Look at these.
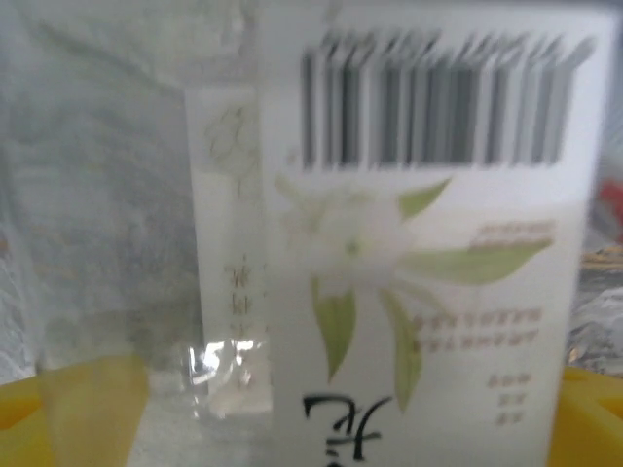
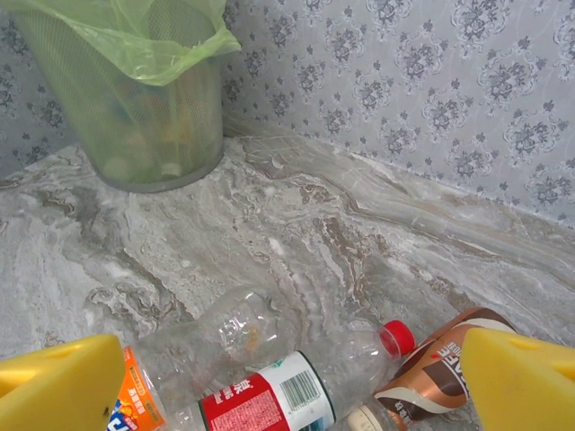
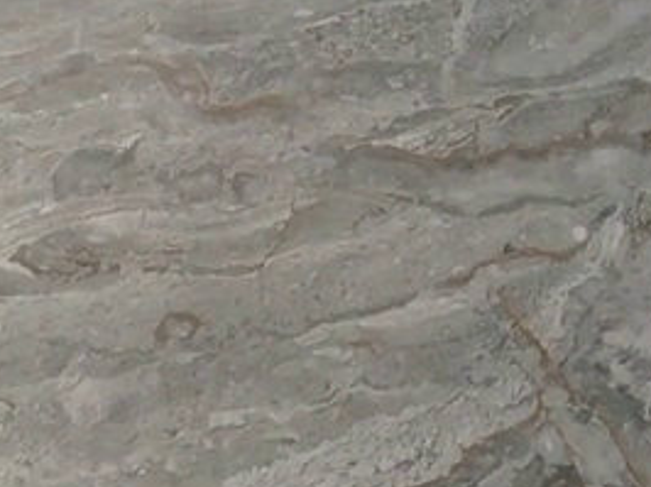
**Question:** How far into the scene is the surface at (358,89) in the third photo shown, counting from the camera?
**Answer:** 34.2 cm

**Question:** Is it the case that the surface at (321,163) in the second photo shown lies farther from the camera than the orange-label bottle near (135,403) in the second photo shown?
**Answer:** Yes

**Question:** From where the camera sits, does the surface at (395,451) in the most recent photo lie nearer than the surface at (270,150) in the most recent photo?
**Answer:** Yes

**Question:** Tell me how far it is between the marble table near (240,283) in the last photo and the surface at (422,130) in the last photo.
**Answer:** 8.1 cm

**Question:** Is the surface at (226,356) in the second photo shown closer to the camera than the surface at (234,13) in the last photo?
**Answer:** Yes

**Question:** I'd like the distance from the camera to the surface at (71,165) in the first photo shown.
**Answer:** 9.0 cm

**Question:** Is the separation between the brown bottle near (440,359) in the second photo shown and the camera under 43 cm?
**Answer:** Yes

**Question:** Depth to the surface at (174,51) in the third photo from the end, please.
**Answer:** 8.2 cm

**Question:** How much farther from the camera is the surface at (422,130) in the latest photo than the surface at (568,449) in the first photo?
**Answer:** 25.8 cm

